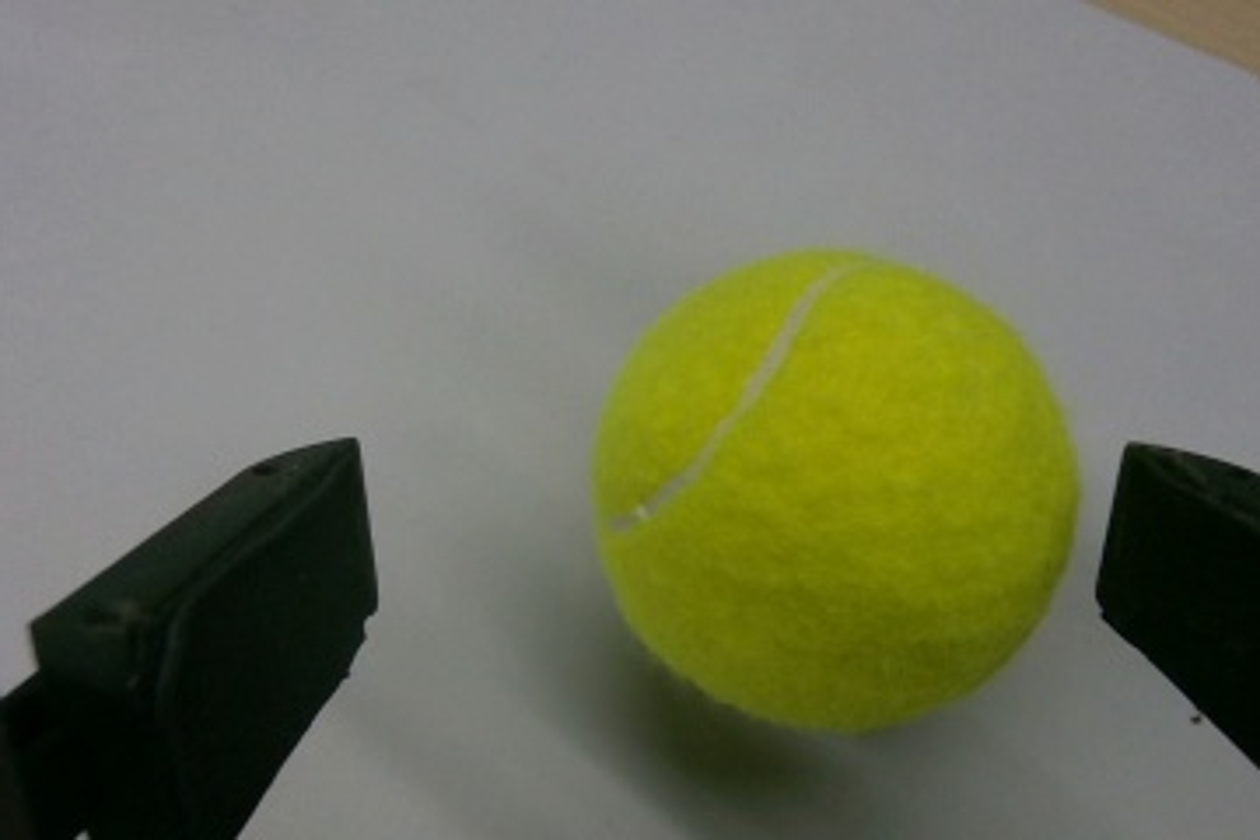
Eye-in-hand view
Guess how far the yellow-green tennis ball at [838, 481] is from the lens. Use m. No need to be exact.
0.08 meters
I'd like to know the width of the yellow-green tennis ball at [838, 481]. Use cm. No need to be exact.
6 centimeters
